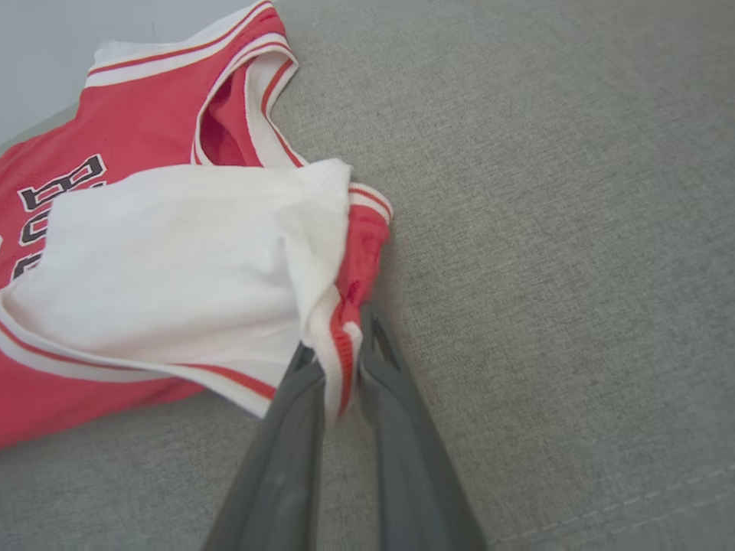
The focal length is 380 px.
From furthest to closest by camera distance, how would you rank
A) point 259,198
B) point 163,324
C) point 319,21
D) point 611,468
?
point 319,21 > point 259,198 > point 163,324 > point 611,468

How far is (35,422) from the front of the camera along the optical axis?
0.450 ft

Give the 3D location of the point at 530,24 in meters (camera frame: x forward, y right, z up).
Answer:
(0.201, 0.084, 0.130)

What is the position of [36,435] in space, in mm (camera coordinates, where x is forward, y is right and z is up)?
(140, -135, -65)

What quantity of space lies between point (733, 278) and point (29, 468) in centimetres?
26.7

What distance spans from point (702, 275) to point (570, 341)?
0.154ft

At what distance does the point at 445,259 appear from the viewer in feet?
0.46

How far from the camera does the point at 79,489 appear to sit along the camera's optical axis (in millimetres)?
131

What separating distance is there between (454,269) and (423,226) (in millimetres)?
23

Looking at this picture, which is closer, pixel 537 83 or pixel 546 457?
pixel 546 457

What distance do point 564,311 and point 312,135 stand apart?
5.59 inches

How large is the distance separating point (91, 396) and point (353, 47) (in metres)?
0.23

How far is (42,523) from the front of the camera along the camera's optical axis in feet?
0.42

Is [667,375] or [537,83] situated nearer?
[667,375]

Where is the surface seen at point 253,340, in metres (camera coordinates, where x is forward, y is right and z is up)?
(0.127, -0.039, -0.023)

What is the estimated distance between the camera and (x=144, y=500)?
125 mm

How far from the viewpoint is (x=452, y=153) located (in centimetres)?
16.4

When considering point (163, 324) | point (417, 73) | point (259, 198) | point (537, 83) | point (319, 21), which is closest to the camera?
point (163, 324)

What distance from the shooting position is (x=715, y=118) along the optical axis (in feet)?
0.45

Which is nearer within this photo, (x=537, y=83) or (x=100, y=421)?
(x=100, y=421)

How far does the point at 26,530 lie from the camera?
13.0cm

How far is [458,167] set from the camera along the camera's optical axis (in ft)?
0.52

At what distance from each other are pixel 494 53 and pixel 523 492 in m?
0.20
